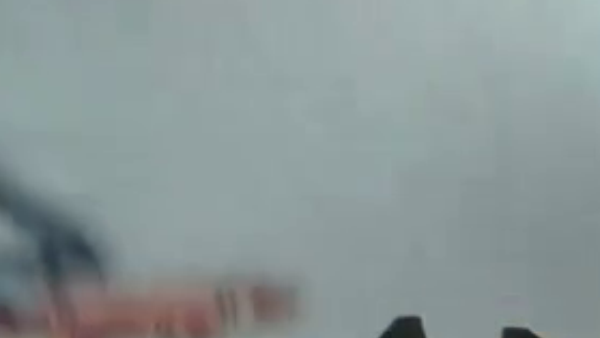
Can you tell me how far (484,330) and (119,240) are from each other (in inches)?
5.37

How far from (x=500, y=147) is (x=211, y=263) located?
106 mm

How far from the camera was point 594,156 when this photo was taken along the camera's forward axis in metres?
0.185

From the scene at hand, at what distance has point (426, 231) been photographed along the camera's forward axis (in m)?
0.207

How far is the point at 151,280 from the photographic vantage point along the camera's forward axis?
252mm

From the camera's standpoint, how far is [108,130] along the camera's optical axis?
0.868ft

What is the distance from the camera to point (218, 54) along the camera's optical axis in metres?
0.244

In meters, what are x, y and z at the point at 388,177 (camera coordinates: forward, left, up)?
(0.213, -0.028, -0.003)

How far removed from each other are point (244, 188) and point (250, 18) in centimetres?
5.6

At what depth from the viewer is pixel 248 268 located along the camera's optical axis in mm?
235

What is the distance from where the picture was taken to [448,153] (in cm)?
20.5

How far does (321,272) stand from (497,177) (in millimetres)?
64

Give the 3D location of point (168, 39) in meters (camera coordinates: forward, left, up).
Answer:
(0.254, 0.044, 0.044)

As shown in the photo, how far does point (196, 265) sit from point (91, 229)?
4.7 cm

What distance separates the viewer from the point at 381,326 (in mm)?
212

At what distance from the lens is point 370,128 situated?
0.217 meters

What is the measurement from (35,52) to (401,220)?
0.159 metres

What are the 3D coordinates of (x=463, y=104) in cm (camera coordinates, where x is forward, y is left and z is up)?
(20.4, -4.9, 1.9)
